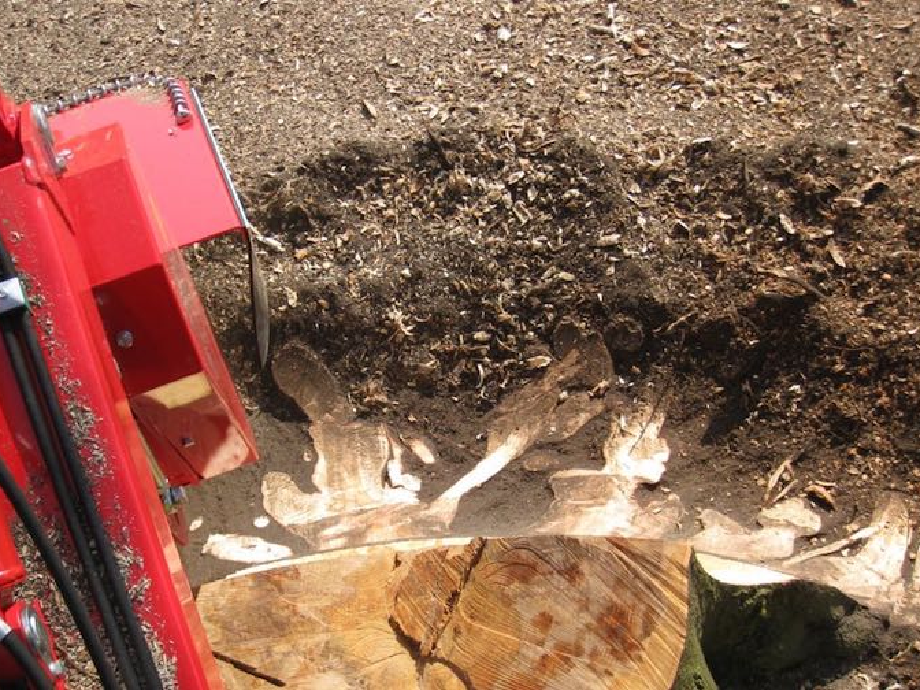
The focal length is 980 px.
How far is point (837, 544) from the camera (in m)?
2.76
